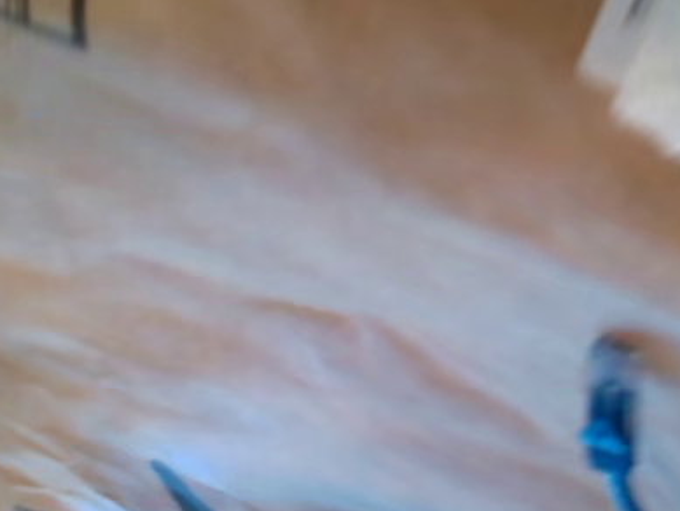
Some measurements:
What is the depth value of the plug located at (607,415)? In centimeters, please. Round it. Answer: 30 centimeters
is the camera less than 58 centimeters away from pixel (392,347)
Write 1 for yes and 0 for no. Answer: 1
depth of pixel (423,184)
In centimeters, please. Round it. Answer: 27 centimeters
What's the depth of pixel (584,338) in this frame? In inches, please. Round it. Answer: 11 inches
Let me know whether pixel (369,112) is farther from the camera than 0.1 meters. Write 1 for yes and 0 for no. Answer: 1
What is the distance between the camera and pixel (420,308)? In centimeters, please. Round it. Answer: 30 centimeters
